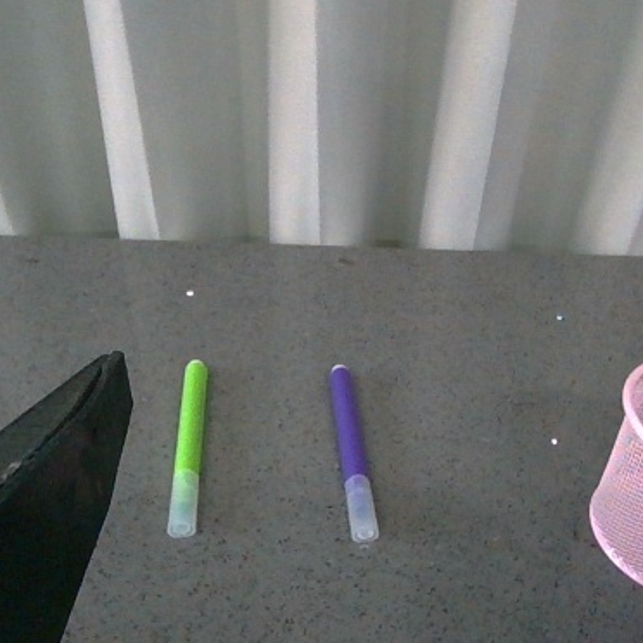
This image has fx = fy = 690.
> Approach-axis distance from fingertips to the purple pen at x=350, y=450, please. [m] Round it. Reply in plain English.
0.23 metres along the approach axis.
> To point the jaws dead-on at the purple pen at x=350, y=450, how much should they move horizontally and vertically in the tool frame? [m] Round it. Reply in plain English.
About 0.00 metres to the left and 0.26 metres down.
